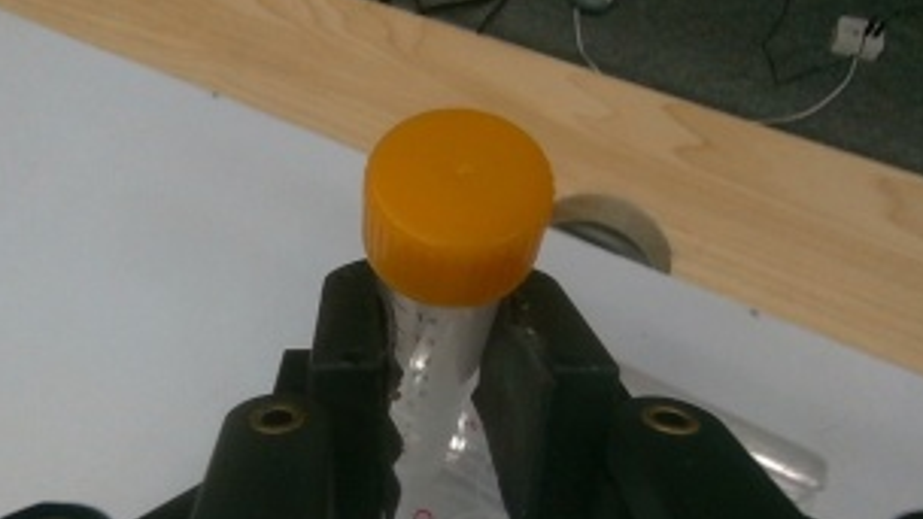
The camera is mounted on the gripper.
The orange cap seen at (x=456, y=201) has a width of 1.6 cm.
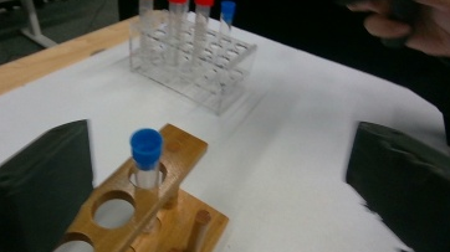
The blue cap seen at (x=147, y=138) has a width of 1.4 cm.
